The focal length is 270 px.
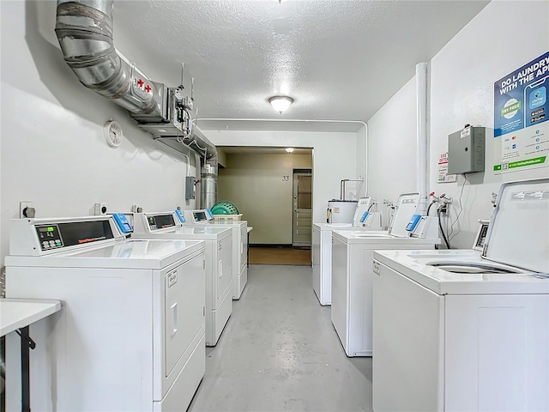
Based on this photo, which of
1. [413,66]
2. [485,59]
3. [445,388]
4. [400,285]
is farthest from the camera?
[413,66]

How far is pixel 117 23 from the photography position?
2.01 metres

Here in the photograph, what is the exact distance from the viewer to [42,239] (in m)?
1.32

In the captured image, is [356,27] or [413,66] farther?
[413,66]

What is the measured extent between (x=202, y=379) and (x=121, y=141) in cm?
200

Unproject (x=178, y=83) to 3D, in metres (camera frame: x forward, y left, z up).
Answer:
(3.07, 1.07, 1.37)

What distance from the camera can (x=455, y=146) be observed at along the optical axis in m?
2.02

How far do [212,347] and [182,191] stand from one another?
2219 mm

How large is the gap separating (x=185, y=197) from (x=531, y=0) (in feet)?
12.4

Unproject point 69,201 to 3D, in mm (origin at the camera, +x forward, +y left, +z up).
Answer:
(1786, 1334, 31)

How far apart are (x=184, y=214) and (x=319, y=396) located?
2610mm

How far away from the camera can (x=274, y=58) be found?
250 centimetres

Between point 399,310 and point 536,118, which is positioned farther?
point 536,118

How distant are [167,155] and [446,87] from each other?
2.99 metres

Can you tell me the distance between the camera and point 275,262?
19.0ft

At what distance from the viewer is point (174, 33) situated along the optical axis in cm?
214

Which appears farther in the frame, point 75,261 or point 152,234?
point 152,234

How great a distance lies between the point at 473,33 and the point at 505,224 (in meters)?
1.44

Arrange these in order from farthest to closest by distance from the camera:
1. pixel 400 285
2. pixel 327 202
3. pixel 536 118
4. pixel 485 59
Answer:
pixel 327 202
pixel 485 59
pixel 536 118
pixel 400 285

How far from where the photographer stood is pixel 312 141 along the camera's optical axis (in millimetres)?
5000

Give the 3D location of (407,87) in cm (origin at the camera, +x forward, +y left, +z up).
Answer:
(300, -145, 129)

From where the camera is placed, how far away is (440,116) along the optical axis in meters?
2.39

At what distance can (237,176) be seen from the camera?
7.60m
